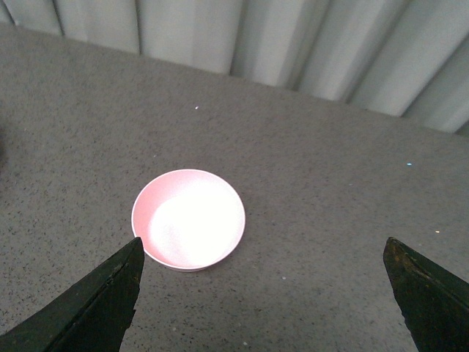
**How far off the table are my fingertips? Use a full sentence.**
The fingertips are 23.6 centimeters off the table.

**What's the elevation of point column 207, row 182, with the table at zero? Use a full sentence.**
Point column 207, row 182 is 3.5 centimeters above the table.

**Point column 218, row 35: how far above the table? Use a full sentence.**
Point column 218, row 35 is 6.3 centimeters above the table.

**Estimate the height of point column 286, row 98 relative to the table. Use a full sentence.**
Relative to the table, the height of point column 286, row 98 is 0.0 centimeters.

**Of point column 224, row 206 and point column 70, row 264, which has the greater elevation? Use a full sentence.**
Of point column 224, row 206 and point column 70, row 264, point column 224, row 206 is higher.

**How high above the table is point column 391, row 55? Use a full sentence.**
Point column 391, row 55 is 8.4 centimeters above the table.

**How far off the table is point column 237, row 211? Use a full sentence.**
Relative to the table, the height of point column 237, row 211 is 3.6 centimeters.

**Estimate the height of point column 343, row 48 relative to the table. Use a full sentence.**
Point column 343, row 48 is 8.7 centimeters above the table.

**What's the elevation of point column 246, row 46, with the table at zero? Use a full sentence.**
Point column 246, row 46 is 4.0 centimeters above the table.

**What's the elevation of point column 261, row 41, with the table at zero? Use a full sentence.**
Relative to the table, the height of point column 261, row 41 is 6.3 centimeters.

